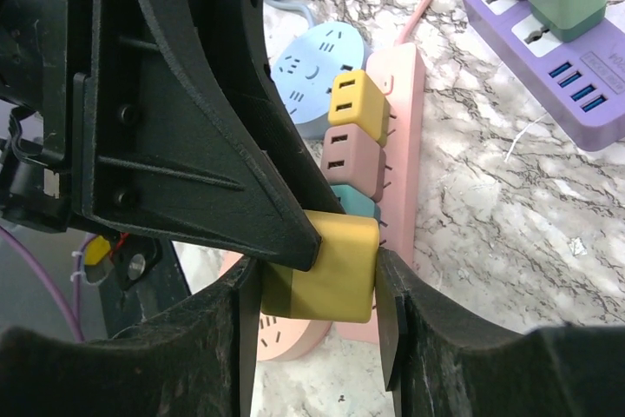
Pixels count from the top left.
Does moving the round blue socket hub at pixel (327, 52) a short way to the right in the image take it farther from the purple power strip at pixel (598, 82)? No.
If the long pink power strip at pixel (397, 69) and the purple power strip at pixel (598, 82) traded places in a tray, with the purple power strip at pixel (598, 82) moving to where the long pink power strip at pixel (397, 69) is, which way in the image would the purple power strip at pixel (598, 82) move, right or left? Left.
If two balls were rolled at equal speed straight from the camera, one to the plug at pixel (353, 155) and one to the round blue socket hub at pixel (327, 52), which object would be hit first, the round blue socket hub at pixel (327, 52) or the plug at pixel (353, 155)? The plug.
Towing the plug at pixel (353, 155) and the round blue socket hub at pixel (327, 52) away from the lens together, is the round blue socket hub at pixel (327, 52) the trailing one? No.
